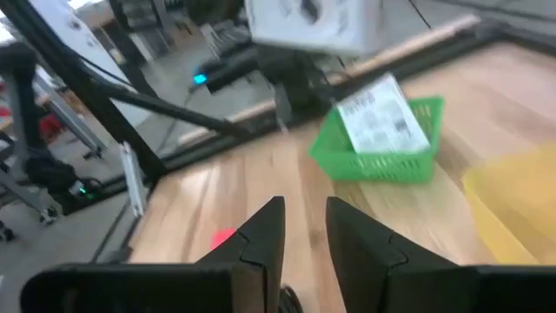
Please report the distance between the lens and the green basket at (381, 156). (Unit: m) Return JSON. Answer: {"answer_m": 0.317}
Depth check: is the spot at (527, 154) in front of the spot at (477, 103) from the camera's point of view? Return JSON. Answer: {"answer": true}
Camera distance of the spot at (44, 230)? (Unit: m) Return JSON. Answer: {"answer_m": 2.629}
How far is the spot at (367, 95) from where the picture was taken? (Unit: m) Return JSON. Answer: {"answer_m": 0.383}
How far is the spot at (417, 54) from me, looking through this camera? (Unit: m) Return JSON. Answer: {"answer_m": 0.551}
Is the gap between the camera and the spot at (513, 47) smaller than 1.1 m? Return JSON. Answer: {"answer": true}
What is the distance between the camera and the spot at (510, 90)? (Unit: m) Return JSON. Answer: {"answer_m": 0.389}
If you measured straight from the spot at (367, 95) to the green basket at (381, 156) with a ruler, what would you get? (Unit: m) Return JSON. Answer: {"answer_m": 0.106}
